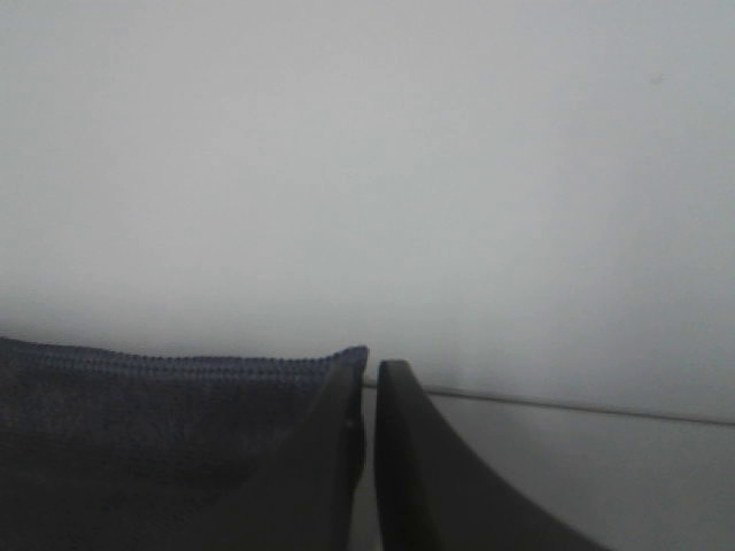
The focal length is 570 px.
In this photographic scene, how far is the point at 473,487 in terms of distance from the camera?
7.4 cm

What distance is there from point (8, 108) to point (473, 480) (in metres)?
0.307

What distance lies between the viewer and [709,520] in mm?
165

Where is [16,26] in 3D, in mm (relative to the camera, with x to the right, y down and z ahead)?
(-192, -125, 317)

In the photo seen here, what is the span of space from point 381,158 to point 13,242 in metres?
0.169

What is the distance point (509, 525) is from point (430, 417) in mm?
29

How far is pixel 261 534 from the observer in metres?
0.062

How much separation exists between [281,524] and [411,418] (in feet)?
0.107

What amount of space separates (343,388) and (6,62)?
30.4cm

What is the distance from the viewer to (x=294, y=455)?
8.2 cm

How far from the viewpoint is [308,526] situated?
0.210ft

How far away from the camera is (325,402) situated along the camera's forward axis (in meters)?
0.098

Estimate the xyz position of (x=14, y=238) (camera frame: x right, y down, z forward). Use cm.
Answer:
(-15.8, -0.8, 25.9)

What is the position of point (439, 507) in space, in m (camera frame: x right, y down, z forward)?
(0.008, 0.030, 0.068)

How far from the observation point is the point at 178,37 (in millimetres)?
289

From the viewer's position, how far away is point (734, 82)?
0.221 meters

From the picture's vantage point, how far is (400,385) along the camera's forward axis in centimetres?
10.6
